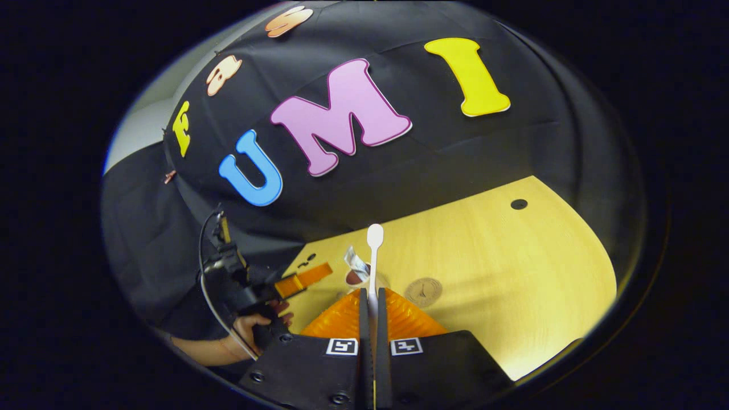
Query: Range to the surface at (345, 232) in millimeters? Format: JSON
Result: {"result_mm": 802}
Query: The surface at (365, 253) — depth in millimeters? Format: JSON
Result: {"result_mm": 598}
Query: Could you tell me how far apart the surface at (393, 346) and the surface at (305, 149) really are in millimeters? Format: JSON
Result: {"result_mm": 592}
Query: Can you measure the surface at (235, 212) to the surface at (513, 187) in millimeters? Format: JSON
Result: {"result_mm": 1211}
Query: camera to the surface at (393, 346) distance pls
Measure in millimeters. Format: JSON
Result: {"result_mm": 62}
